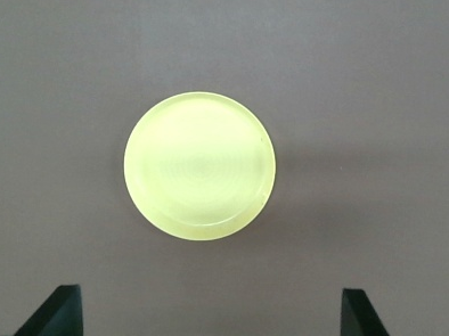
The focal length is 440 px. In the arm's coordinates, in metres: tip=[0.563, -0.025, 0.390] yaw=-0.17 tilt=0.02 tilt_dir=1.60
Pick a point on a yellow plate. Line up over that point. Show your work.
Yellow plate: pixel (199, 153)
Going straight down, the gripper lands at: (234, 154)
Error right in the image ≈ -0.043 m
Error up in the image ≈ 0.002 m
Image right, in the arm's axes = (cos(yaw), sin(yaw)) = (cos(-0.17), sin(-0.17)) = (0.986, -0.169)
Image up, in the arm's axes = (-sin(yaw), cos(yaw)) = (0.169, 0.986)
Move = error right × image right + error up × image up = -0.043 × (0.986, -0.169) + 0.002 × (0.169, 0.986) = (-0.042, 0.009) m
New position = tip + move = (0.563, -0.025) + (-0.042, 0.009) = (0.521, -0.016) m
Length of the move = √((-0.042)² + 0.009²) = 0.043 m
Lined up already (within 0.02 m)? 0.043 ≥ 0.02, so no
